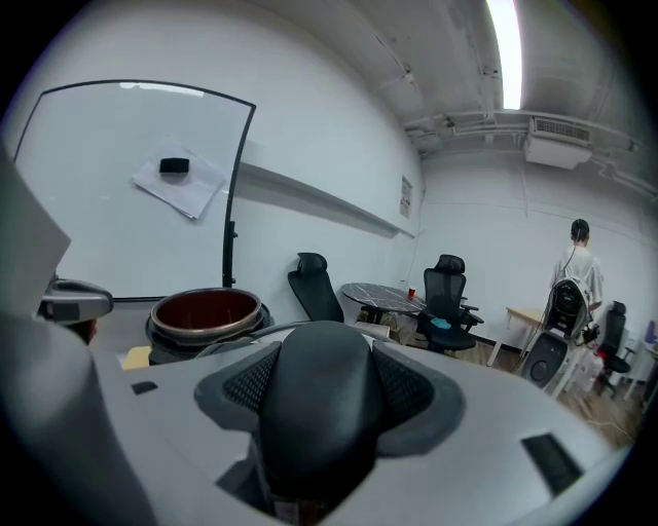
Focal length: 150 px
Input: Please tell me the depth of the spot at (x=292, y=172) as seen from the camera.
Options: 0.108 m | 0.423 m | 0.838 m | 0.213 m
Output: 0.838 m
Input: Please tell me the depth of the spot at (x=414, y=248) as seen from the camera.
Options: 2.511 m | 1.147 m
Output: 2.511 m
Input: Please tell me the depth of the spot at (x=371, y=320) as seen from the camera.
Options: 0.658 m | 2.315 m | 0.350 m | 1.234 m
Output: 1.234 m
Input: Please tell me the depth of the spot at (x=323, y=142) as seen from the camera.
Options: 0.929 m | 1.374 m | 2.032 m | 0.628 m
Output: 0.929 m
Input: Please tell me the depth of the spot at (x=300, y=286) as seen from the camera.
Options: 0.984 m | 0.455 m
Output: 0.984 m
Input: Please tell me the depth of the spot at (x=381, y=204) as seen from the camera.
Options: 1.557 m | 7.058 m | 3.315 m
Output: 1.557 m
